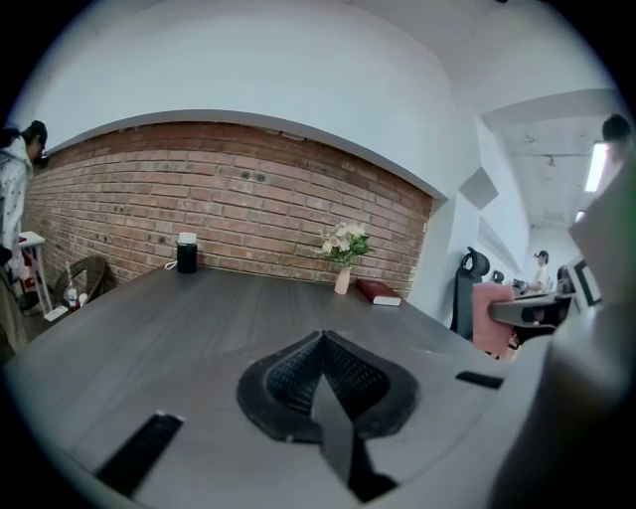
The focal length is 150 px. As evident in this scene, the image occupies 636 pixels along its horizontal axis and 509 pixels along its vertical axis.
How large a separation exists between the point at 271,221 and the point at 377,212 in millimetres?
561

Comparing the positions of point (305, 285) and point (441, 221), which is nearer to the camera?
point (305, 285)

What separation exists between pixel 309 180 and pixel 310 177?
0.052ft

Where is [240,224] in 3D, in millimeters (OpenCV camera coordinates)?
(-362, -143, 621)

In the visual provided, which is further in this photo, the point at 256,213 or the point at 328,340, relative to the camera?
the point at 256,213

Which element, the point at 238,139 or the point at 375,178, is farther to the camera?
the point at 375,178

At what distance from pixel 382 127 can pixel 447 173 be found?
21.47 inches

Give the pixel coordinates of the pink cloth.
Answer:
[485, 317]

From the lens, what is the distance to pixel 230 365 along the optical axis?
209mm

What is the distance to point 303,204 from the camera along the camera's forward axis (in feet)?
2.227

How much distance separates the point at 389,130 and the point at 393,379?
894mm

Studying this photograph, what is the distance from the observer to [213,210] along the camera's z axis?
573mm

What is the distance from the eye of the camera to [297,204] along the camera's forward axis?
26.42 inches

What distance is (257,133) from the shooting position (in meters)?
0.549

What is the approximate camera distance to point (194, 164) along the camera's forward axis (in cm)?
50.0

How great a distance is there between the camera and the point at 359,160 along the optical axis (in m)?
0.701

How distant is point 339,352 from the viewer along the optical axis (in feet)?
0.274

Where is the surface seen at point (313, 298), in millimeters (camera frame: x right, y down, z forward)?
(-30, 169, 571)
